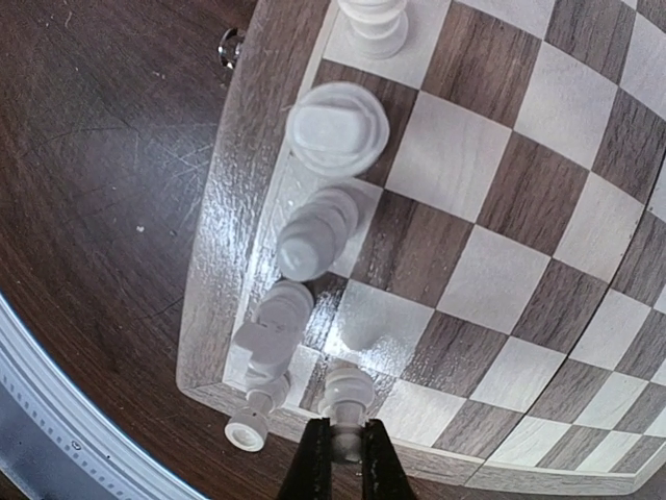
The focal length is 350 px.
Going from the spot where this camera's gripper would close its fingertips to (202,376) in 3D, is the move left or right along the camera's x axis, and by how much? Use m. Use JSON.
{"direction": "left", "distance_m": 0.059}

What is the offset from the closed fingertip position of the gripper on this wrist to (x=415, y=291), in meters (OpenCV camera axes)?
(0.023, -0.041, 0.018)

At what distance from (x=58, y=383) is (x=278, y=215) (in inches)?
9.58

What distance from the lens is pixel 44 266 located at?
0.539 ft

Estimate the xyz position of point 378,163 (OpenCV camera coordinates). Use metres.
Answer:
(0.012, -0.024, 0.100)

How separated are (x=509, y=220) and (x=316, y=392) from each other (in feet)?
0.30

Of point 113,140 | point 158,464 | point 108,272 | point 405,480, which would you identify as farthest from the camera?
point 158,464

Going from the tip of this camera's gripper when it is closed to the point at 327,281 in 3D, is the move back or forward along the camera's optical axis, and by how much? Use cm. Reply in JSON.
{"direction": "forward", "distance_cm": 2.1}

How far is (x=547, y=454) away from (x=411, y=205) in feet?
0.45

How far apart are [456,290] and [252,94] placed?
0.09 meters

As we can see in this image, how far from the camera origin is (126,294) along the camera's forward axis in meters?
0.16

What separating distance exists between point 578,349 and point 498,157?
3.11 inches

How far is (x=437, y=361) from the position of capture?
117 mm

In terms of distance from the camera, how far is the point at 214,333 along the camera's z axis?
12.7 cm

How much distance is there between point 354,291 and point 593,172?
8.7 centimetres

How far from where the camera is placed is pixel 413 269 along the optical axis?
10.8 cm

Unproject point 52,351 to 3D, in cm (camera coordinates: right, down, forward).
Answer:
(-20.4, 7.5, 18.8)

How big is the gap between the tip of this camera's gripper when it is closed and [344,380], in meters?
0.02

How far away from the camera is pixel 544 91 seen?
0.280 feet

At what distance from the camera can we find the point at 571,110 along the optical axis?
8.5cm

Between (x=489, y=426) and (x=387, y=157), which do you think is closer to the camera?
(x=387, y=157)

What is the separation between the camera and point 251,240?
0.11 m

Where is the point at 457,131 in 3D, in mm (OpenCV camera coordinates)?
(34, -33, 94)

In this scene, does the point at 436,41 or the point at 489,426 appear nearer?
the point at 436,41

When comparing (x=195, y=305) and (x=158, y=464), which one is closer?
(x=195, y=305)

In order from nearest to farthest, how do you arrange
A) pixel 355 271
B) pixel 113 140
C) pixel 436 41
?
1. pixel 436 41
2. pixel 355 271
3. pixel 113 140

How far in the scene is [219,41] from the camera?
0.12m
